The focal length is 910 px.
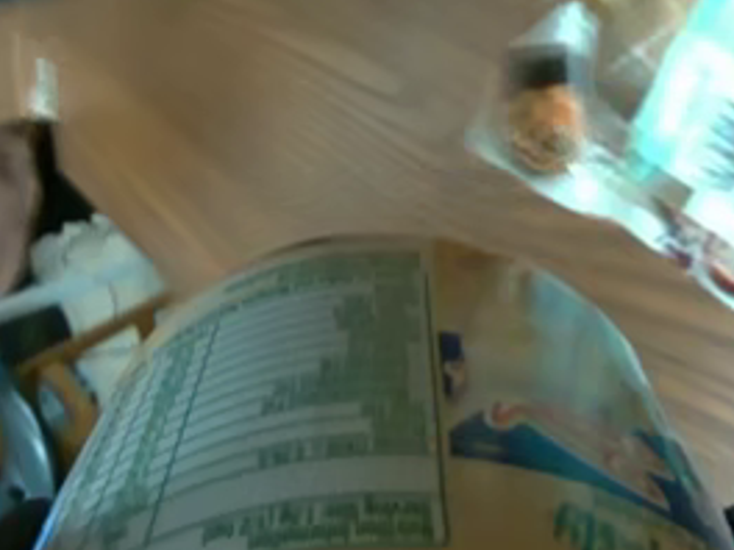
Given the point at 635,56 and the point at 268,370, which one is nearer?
the point at 268,370

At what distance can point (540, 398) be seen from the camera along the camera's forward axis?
7.2 centimetres

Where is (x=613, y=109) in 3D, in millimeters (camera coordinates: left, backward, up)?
(-65, -231, 43)

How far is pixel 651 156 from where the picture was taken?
0.20 metres

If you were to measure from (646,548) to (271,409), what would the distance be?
0.095 ft

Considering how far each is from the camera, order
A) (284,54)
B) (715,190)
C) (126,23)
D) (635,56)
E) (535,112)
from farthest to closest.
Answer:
(126,23), (284,54), (535,112), (635,56), (715,190)

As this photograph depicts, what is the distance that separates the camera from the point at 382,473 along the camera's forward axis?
0.06m

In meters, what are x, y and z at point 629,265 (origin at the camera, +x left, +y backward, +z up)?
(-0.092, -0.311, 0.004)

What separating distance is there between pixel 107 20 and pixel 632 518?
619 millimetres

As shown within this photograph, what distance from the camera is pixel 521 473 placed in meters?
0.06

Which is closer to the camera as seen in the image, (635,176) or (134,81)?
(635,176)

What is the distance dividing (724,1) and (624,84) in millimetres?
55

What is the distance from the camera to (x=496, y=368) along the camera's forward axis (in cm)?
7.4

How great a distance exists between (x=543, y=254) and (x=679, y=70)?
16.5cm

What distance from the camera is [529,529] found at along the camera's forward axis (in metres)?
0.06

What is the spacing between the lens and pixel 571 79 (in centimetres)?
24.0

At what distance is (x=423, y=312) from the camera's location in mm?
79

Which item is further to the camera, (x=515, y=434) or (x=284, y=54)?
(x=284, y=54)

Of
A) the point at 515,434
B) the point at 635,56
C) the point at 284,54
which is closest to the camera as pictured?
the point at 515,434

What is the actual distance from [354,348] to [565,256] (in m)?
0.27

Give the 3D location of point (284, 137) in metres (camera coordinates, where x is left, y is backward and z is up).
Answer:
(0.042, -0.476, 0.073)

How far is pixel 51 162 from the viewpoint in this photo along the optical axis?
84.3 cm

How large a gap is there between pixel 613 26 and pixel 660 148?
0.05 meters
